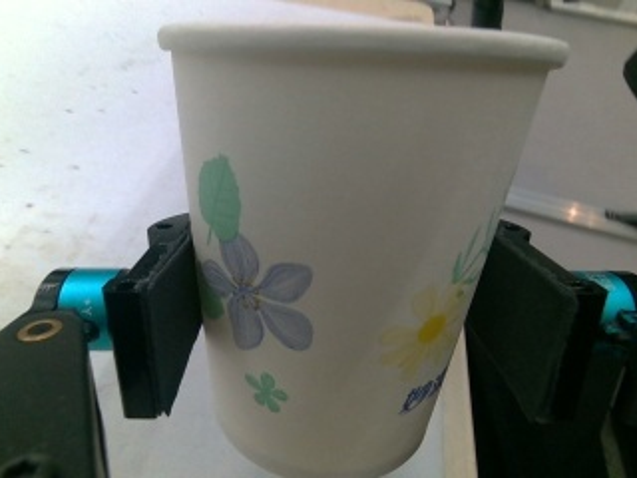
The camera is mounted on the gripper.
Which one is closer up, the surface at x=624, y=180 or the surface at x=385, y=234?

The surface at x=385, y=234 is the nearer one.

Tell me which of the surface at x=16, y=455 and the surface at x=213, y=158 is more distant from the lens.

The surface at x=213, y=158 is the more distant one.

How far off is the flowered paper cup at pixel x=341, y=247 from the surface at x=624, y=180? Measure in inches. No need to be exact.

Best guess: 61 inches.

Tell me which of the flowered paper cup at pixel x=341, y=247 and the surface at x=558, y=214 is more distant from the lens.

the surface at x=558, y=214

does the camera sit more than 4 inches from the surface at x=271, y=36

No.

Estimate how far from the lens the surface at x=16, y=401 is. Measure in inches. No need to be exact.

Maybe 2 inches.

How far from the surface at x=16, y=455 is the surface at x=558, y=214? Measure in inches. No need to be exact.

Roughly 52 inches in a straight line.

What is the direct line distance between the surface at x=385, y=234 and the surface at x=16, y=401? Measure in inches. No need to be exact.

The distance is about 2 inches.

